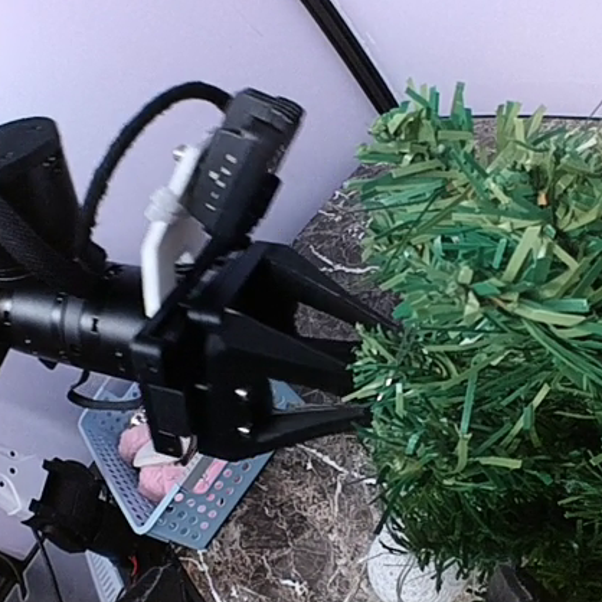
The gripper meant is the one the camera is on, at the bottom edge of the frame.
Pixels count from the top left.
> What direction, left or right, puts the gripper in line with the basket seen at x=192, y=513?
I'm going with left.
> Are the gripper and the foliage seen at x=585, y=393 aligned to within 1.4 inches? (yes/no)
no
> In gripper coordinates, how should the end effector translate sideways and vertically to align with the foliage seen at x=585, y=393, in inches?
Shift 2.0 inches to the right and 1.5 inches up.
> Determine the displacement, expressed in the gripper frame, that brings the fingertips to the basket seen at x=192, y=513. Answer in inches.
Using the gripper's own axes, the move from the fingertips to the basket seen at x=192, y=513 is 5.3 inches to the left, 9.6 inches down and 10.4 inches forward.
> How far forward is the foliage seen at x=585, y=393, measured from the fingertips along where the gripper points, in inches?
About 0.6 inches.
